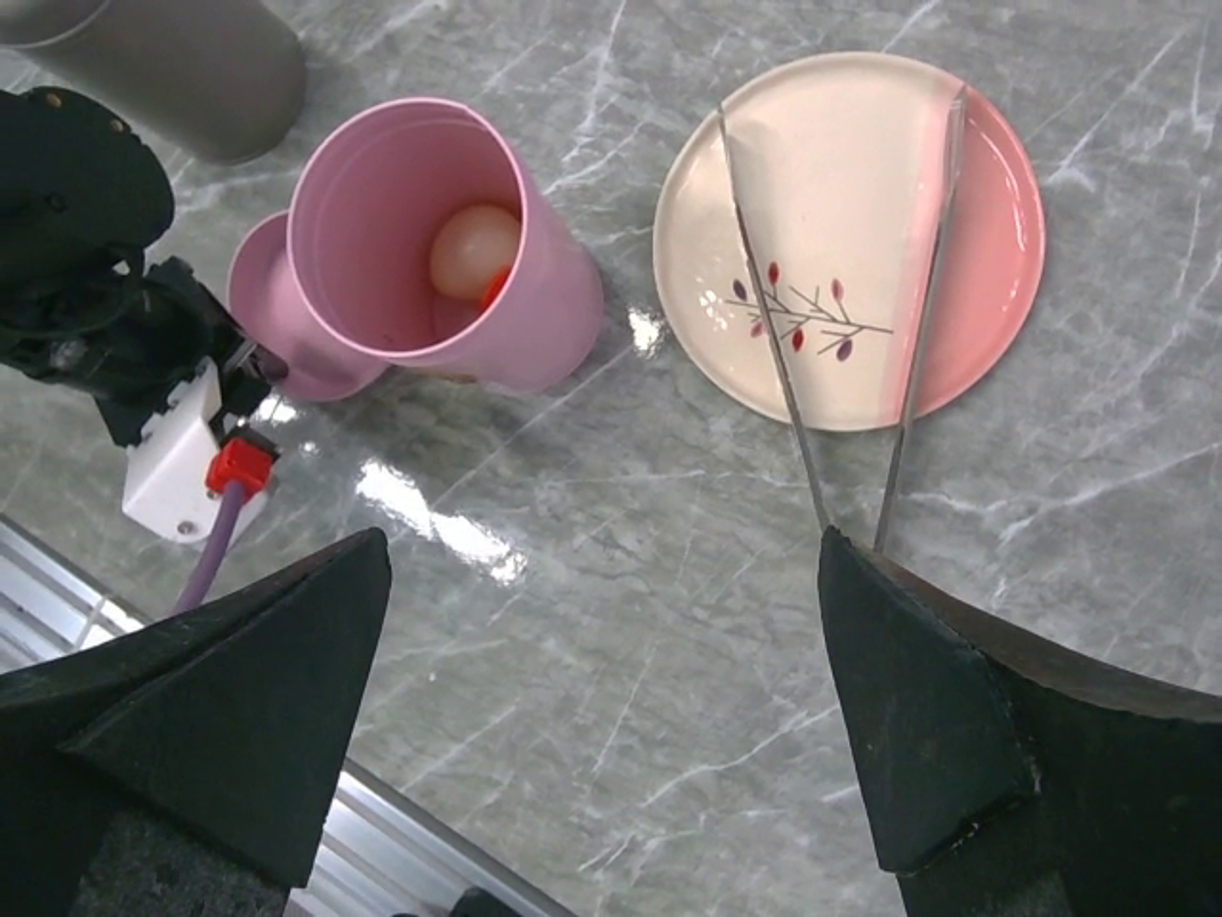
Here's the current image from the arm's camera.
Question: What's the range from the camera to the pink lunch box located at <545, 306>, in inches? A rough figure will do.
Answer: 13 inches

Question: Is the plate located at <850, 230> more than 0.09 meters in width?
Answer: Yes

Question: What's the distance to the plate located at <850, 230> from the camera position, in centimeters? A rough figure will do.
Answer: 42 centimeters

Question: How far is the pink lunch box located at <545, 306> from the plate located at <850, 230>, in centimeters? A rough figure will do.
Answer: 19 centimeters

